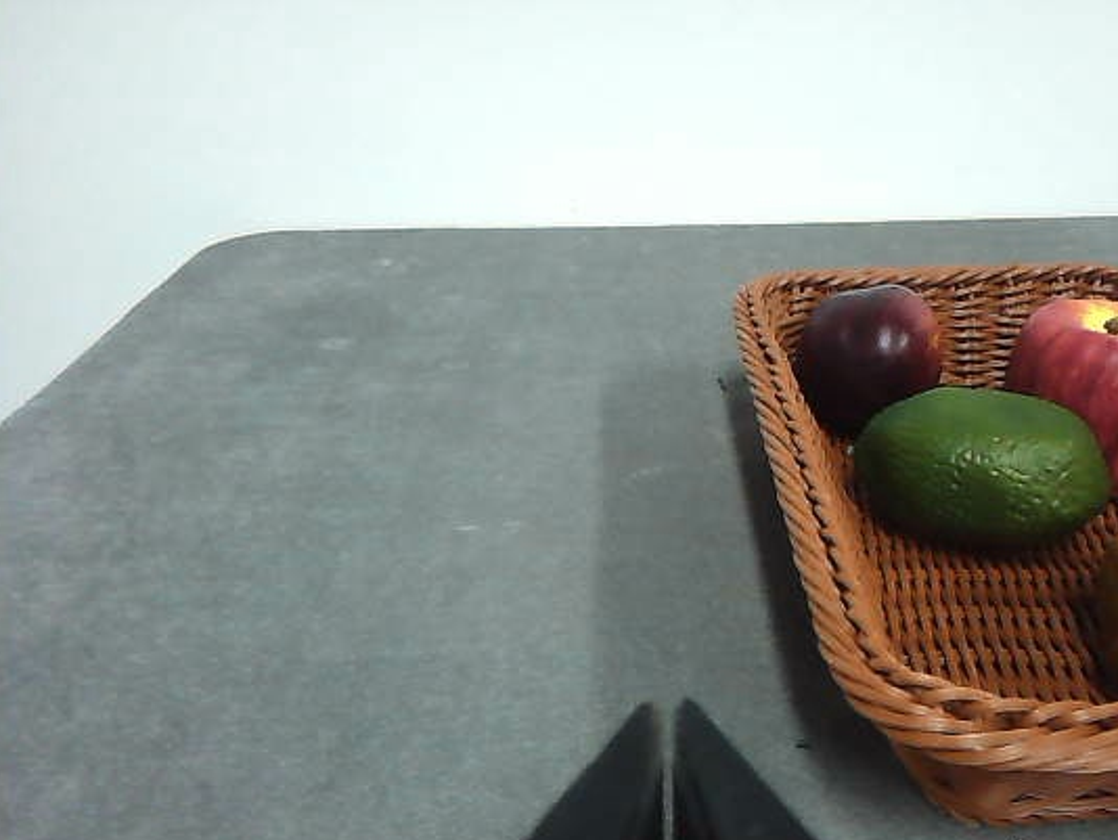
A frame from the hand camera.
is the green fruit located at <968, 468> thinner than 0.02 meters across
No
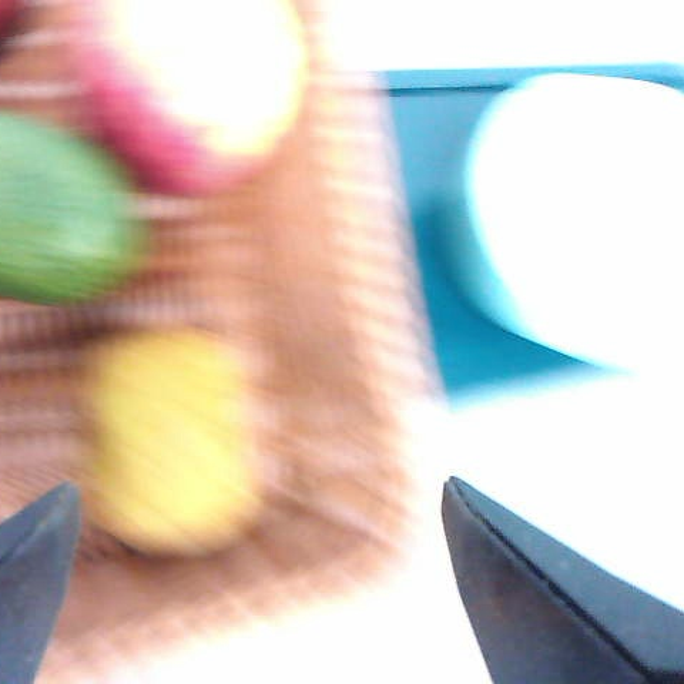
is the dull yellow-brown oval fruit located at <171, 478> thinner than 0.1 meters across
Yes
